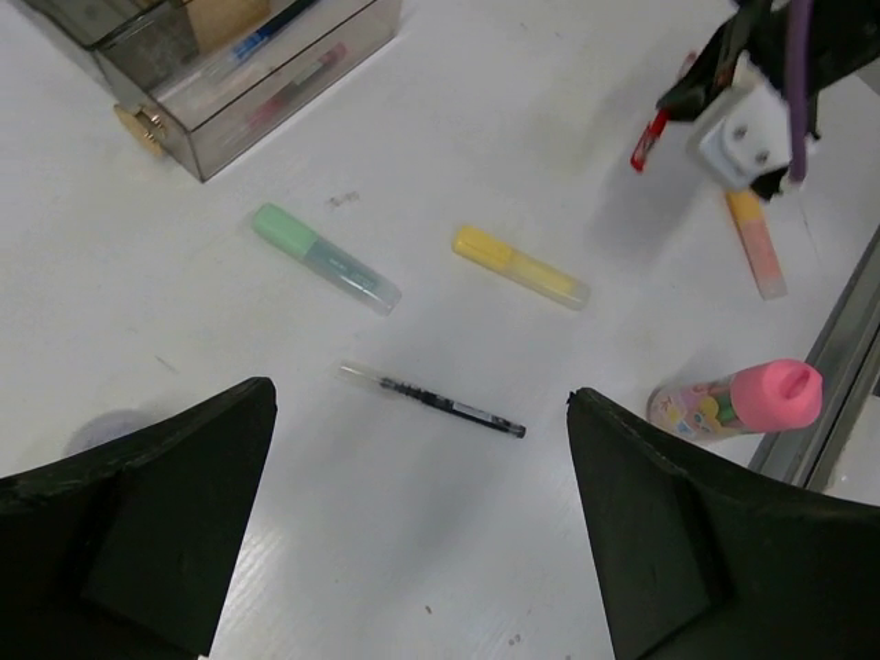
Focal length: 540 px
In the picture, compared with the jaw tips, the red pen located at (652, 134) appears higher.
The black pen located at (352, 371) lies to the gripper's left.
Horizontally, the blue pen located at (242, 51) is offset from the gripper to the left.
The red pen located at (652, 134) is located 0.380 m from the end effector's fingertips.
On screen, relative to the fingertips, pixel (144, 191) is higher.
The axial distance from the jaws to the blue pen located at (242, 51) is 0.361 m.
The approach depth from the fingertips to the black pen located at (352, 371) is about 0.140 m.
